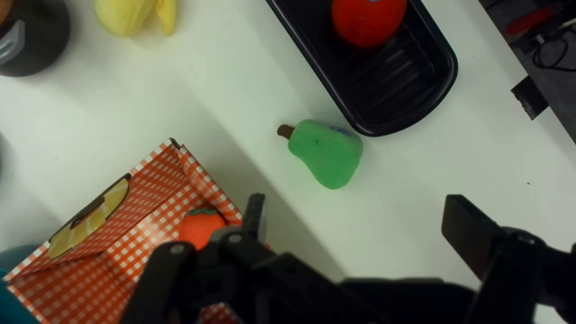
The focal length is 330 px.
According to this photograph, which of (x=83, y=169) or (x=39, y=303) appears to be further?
(x=83, y=169)

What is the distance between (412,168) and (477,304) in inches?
13.93

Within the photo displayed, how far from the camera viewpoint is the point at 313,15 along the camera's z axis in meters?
0.393

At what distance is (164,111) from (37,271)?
19.1 centimetres

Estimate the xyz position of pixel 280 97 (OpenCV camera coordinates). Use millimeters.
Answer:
(-10, -77, 389)

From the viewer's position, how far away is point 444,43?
0.388m

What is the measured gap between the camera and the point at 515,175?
0.431 m

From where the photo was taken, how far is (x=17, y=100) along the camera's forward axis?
35.4cm

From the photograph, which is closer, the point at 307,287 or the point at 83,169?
the point at 307,287

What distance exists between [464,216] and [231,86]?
0.303 meters

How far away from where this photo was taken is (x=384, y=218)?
0.408 metres

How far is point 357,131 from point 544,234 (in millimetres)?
296

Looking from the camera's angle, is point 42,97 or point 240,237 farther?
point 42,97

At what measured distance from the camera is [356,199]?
1.321 feet

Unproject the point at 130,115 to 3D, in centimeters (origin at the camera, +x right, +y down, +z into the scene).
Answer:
(-17.7, -5.2, 36.8)

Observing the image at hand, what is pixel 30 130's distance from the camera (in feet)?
1.168

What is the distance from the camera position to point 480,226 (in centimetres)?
12.9

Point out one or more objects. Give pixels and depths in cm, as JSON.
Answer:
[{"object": "black grill pan", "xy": [383, 90], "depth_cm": 40.3}, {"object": "red tomato", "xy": [369, 20], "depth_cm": 33.9}, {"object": "green pear", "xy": [326, 152], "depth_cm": 34.3}]
